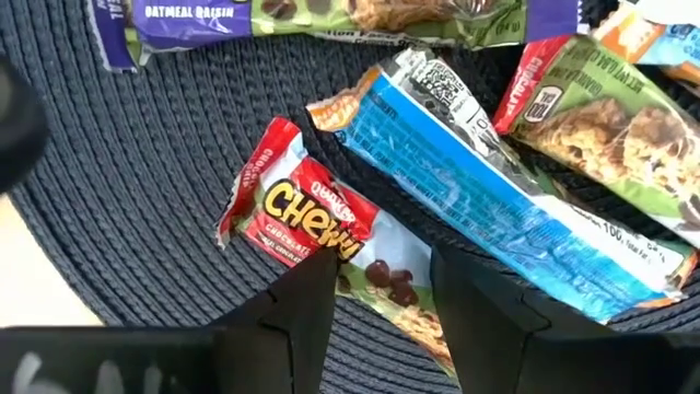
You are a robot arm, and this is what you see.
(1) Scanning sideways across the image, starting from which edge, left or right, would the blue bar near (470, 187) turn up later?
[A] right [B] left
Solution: [B] left
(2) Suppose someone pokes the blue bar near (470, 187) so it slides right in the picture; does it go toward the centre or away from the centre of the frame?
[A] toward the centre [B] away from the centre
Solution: [B] away from the centre
